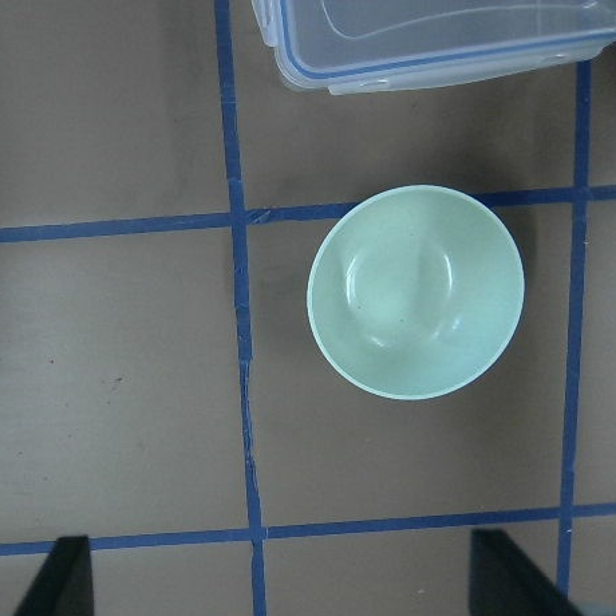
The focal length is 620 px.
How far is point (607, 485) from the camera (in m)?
0.476
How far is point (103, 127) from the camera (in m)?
0.423
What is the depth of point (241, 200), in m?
0.434
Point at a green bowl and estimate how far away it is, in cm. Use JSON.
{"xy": [417, 281], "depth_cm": 44.3}
